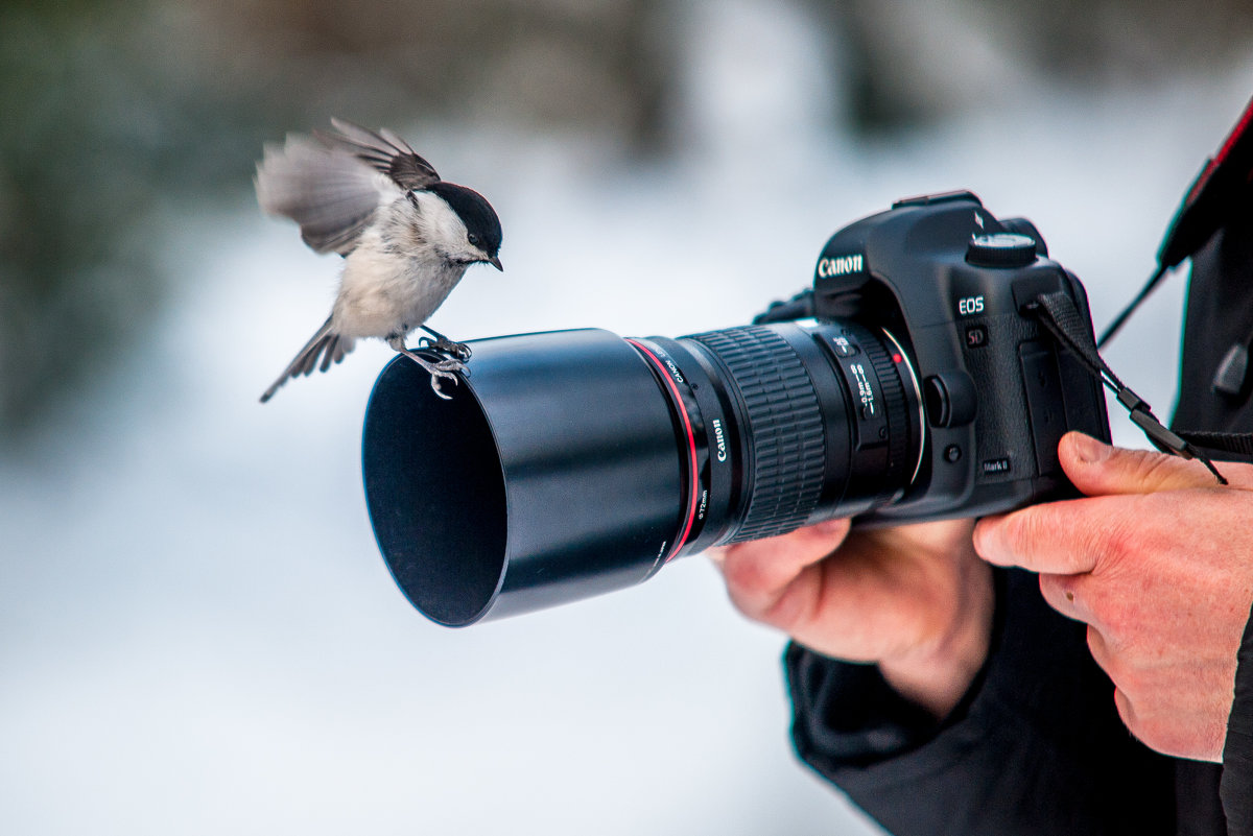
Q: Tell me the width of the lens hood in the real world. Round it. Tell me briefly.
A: Maybe 9 cm.
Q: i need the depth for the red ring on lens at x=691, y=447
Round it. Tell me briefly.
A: Approximately 50 cm.
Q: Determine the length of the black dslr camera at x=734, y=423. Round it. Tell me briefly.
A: My estimate is 29 cm.
